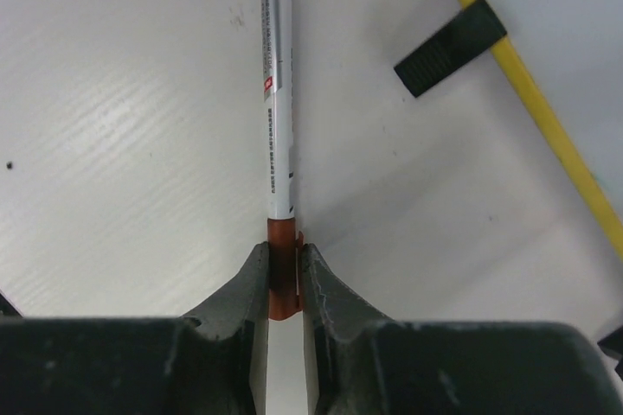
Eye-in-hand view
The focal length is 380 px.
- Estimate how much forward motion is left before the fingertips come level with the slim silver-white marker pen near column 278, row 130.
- approximately 2.6cm
